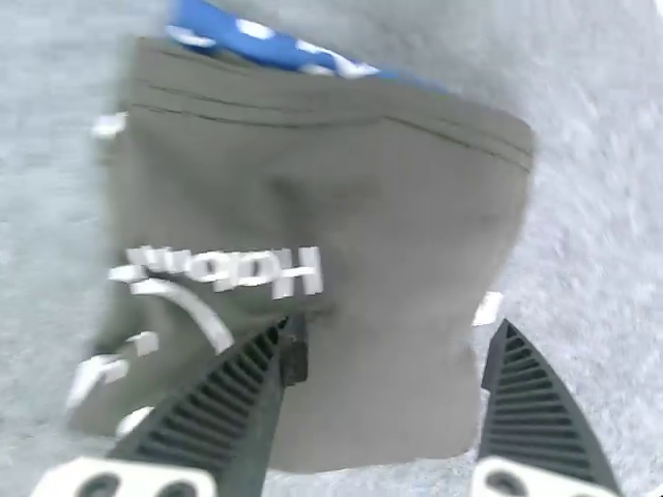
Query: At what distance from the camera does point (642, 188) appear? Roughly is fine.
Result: 10 inches
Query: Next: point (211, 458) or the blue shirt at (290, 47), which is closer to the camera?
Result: Point (211, 458)
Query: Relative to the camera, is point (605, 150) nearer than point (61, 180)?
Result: No
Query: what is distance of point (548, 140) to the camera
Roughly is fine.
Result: 9 inches
